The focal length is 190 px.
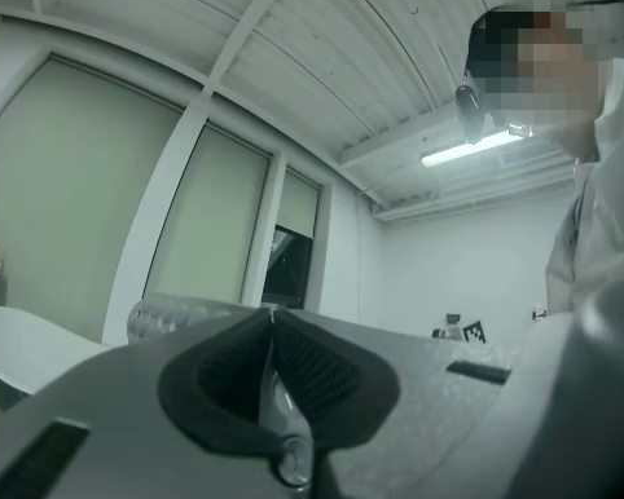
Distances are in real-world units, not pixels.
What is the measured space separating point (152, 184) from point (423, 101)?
2.440 metres

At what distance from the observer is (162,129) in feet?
3.447

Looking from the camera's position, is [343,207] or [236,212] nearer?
[236,212]

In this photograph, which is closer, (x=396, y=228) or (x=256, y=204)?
(x=256, y=204)

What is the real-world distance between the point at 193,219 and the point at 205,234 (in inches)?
5.97

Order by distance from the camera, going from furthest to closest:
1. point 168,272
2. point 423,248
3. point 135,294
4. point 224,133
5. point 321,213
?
point 423,248
point 321,213
point 224,133
point 168,272
point 135,294

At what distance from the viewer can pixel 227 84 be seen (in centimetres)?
125.8

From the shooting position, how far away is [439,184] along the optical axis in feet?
8.943

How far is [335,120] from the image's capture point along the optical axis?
6.191ft

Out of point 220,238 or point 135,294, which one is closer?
point 135,294

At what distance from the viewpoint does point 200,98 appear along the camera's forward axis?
1150 mm

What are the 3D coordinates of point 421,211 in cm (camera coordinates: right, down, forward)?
(175.4, -55.4, 297.0)

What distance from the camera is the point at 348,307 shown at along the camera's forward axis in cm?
256.9

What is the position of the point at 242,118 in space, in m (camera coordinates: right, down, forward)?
(-0.616, -1.226, 1.483)

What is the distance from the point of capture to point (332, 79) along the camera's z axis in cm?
137.7

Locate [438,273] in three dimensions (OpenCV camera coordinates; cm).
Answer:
(190.0, 40.0, 282.6)

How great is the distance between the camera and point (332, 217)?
237.1 centimetres

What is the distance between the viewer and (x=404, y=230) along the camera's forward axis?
3.269 metres

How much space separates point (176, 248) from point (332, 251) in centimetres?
165.1

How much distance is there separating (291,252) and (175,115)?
5.894ft

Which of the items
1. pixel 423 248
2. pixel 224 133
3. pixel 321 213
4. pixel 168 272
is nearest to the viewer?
pixel 168 272

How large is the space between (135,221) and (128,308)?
1.783 ft

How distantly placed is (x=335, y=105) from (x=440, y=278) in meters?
2.746
